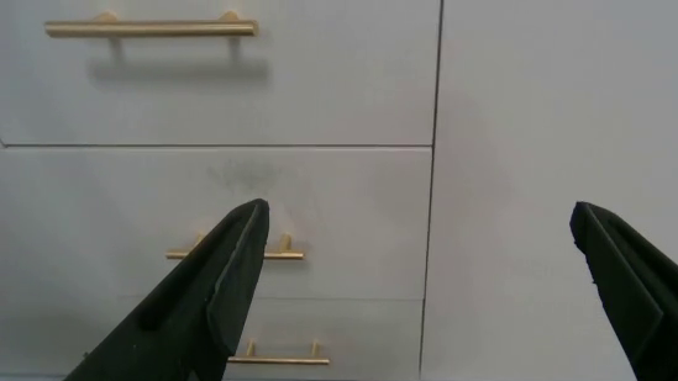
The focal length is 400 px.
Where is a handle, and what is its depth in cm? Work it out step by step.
Pixel: (103, 26)
Endpoints: (45, 26), (257, 23)
Size in pixels = √((257 - 45)² + (26 - 23)²) = 212 px
True size ≈ 13.9 cm
Depth = focal length × true size / size in pixels = 400 × 13.9 / 212 = 26.2 cm
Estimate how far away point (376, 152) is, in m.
0.362
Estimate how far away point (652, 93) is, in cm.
31.7
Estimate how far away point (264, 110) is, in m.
0.332
